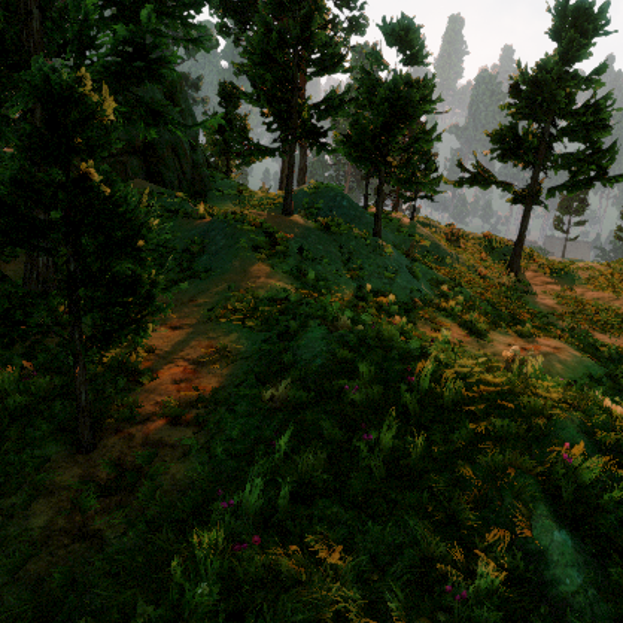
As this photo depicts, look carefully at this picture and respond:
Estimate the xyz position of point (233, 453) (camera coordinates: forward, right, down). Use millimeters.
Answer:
(4684, -713, 1295)

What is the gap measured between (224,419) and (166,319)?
12.3 ft

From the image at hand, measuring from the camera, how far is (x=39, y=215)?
28.8ft

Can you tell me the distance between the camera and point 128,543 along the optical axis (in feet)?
12.7

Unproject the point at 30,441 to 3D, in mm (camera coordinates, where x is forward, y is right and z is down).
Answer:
(5184, -2840, 1284)

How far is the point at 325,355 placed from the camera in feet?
19.8

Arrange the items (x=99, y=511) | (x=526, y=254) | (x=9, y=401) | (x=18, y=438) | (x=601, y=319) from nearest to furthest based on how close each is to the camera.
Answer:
(x=99, y=511), (x=18, y=438), (x=9, y=401), (x=601, y=319), (x=526, y=254)

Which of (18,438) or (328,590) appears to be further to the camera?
(18,438)

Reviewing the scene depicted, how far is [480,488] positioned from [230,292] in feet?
20.6

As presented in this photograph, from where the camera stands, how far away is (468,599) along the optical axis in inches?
133

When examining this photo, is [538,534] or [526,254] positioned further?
[526,254]

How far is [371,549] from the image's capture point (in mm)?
3569

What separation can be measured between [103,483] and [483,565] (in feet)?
10.8

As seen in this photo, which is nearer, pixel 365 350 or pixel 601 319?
pixel 365 350

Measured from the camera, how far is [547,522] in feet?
12.1

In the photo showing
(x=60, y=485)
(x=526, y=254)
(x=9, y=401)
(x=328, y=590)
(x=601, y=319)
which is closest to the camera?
(x=328, y=590)

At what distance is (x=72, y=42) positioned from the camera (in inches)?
235

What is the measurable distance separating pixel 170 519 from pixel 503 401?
10.1ft

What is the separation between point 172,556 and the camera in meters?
3.47

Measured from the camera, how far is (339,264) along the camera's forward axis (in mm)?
11955

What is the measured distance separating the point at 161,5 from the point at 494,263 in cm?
1793

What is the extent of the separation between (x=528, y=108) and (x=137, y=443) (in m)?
19.2

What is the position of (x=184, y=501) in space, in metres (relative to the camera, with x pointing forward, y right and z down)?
(4.18, -1.03, 1.52)
